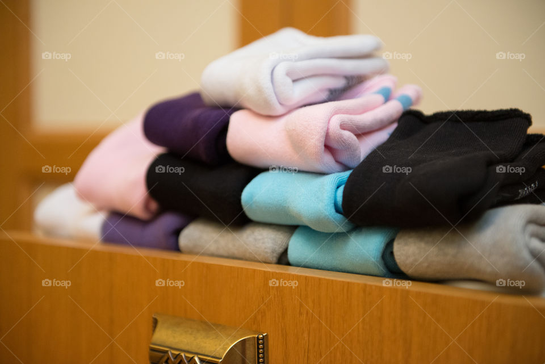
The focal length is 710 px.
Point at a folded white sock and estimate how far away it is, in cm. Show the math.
Position in the image: (289, 70)
Edges: (201, 87), (385, 60)
Size in pixels = sqrt((385 - 201)^2 + (87 - 60)^2) = 186 px
True size: about 14.5 cm
Depth = focal length * true size / size in pixels = 710 * 14.5 / 186 = 55.3 cm
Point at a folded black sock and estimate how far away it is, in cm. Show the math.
Position in the image: (437, 168)
Edges: (344, 208), (529, 124)
Size in pixels = sqrt((529 - 344)^2 + (208 - 124)^2) = 203 px
True size: about 13.2 cm
Depth = focal length * true size / size in pixels = 710 * 13.2 / 203 = 46.2 cm
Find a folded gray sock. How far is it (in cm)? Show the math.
Position in the image: (236, 240)
Edges: (178, 239), (288, 241)
Size in pixels = sqrt((288 - 178)^2 + (241 - 239)^2) = 110 px
True size: about 8.4 cm
Depth = focal length * true size / size in pixels = 710 * 8.4 / 110 = 54.2 cm
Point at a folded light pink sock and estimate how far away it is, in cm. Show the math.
Position in the image: (322, 129)
Edges: (230, 153), (418, 100)
Size in pixels = sqrt((418 - 230)^2 + (153 - 100)^2) = 195 px
True size: about 14.1 cm
Depth = focal length * true size / size in pixels = 710 * 14.1 / 195 = 51.3 cm
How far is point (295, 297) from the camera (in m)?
0.476
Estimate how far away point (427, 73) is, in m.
0.632
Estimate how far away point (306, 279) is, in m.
0.471
